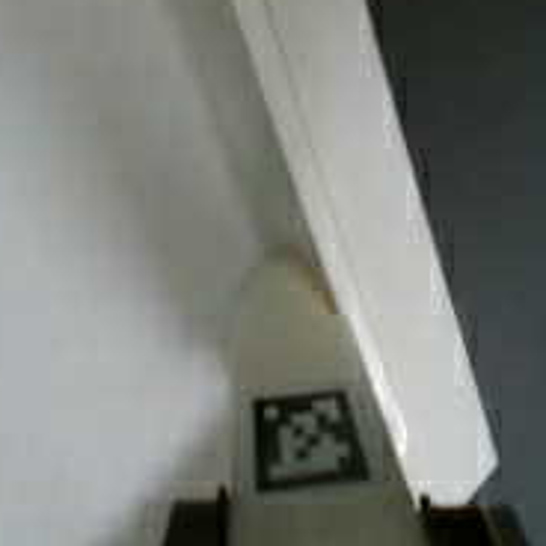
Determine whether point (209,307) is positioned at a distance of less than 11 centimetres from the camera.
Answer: no
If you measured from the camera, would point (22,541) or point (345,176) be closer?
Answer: point (345,176)
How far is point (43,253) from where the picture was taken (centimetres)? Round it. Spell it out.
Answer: fourteen centimetres
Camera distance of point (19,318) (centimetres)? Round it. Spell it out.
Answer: fifteen centimetres
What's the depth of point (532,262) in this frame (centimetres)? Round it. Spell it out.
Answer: sixteen centimetres
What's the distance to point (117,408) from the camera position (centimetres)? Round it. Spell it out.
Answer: fifteen centimetres
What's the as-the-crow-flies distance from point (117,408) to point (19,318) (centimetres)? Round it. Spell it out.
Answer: three centimetres
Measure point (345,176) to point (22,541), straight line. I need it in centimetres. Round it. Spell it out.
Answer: thirteen centimetres
